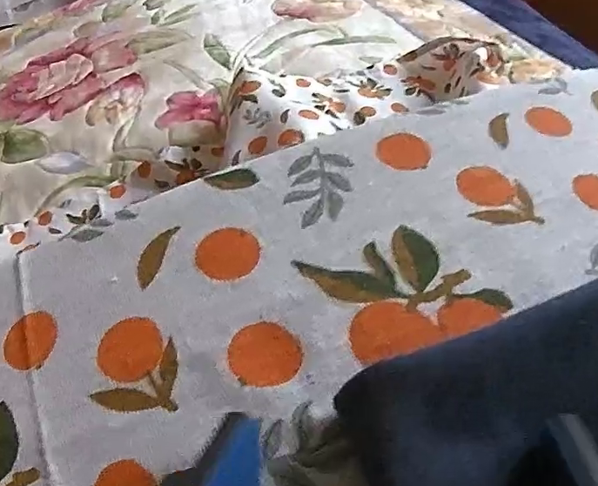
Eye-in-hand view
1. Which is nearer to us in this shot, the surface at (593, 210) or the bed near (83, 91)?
surface at (593, 210)
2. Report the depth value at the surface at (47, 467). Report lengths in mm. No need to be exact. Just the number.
123
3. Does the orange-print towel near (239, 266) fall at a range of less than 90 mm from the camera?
No.
